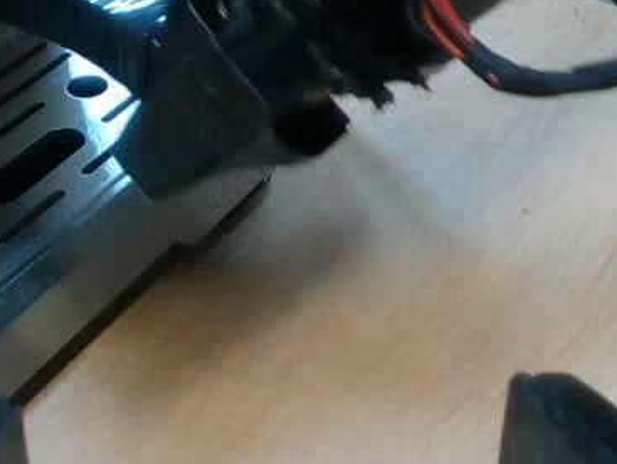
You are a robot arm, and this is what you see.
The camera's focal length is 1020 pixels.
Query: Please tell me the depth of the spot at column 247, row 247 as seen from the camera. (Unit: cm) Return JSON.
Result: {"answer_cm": 46}
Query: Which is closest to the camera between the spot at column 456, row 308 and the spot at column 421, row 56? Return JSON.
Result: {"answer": "spot at column 421, row 56"}
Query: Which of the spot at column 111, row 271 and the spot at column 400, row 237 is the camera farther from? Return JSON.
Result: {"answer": "spot at column 400, row 237"}
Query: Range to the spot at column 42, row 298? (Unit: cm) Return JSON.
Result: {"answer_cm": 36}
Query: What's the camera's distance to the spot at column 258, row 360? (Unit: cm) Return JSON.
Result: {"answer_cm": 41}
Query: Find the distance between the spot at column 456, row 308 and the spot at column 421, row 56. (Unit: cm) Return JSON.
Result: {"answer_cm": 19}
